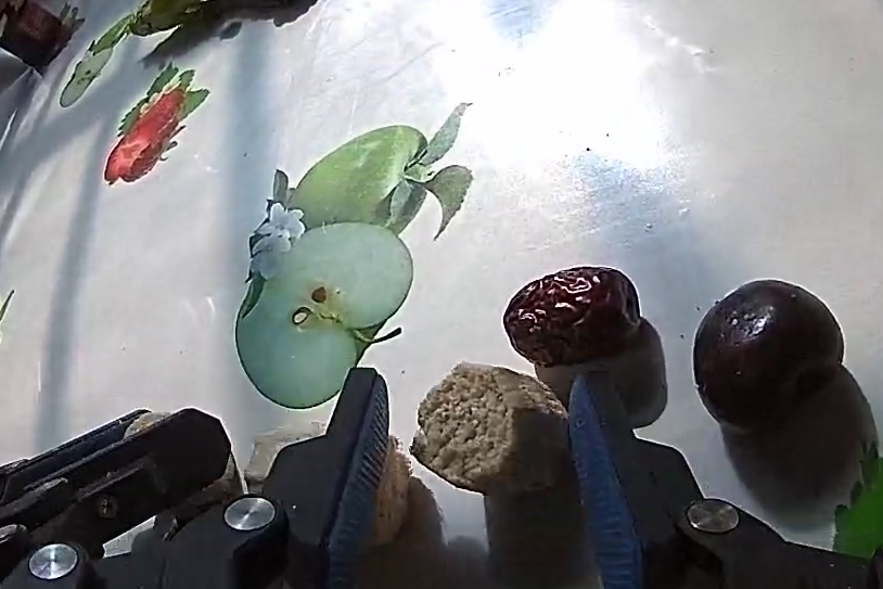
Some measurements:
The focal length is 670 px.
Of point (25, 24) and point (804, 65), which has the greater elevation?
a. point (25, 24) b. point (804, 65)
a
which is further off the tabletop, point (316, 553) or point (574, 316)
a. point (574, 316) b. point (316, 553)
b
